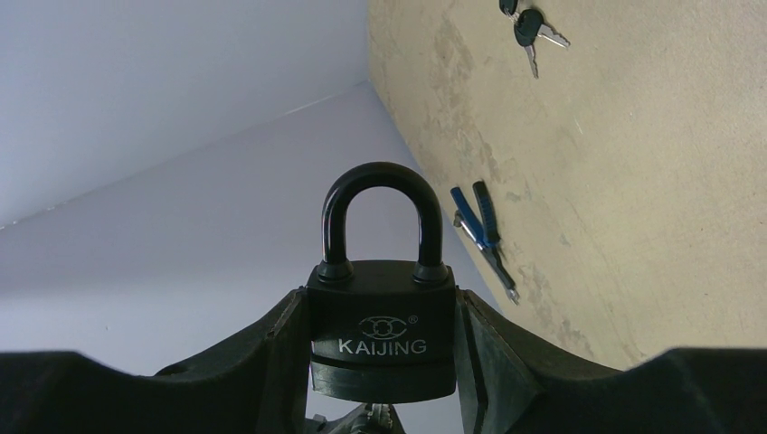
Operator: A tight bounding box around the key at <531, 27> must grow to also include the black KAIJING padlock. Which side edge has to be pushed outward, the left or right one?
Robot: Left.
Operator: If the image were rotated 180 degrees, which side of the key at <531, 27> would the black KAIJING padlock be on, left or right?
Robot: Right.
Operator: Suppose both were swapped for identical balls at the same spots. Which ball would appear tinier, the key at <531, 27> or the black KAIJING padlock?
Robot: The key.
